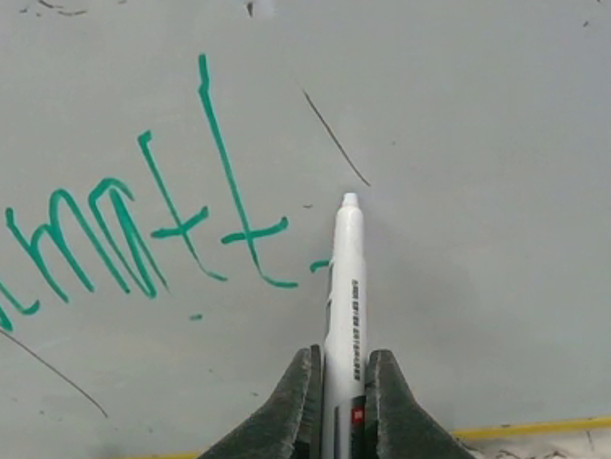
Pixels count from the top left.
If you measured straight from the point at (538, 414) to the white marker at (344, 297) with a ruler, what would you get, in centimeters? 13.3 centimeters
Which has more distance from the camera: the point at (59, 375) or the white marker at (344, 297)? the point at (59, 375)
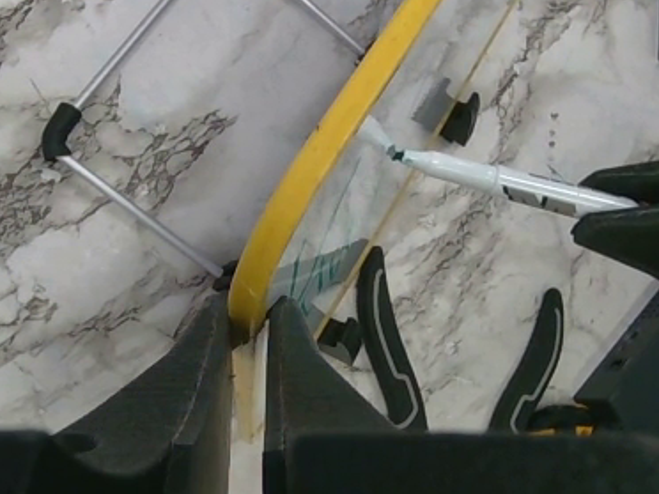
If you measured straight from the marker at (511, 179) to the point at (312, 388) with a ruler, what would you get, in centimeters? 13.9 centimeters
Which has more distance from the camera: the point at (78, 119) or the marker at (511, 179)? the point at (78, 119)
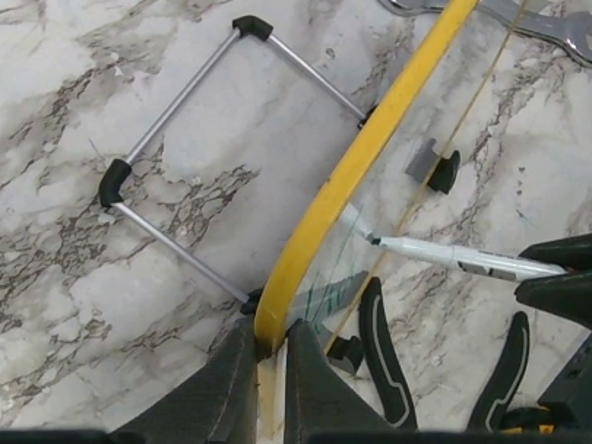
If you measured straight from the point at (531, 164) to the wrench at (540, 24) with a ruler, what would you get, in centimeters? 12.3 centimeters
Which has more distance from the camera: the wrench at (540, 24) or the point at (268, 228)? the wrench at (540, 24)
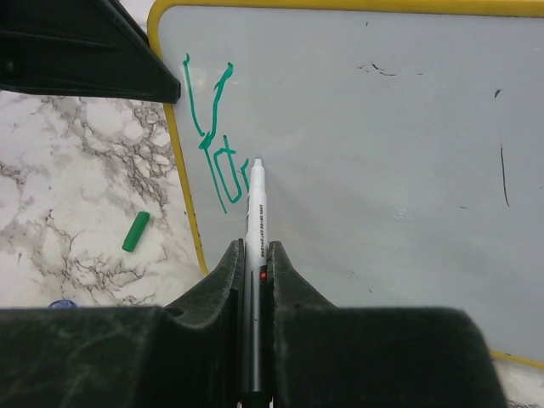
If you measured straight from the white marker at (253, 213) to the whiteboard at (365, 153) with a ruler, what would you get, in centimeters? 6.4 centimeters
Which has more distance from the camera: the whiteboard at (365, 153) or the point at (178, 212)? the point at (178, 212)
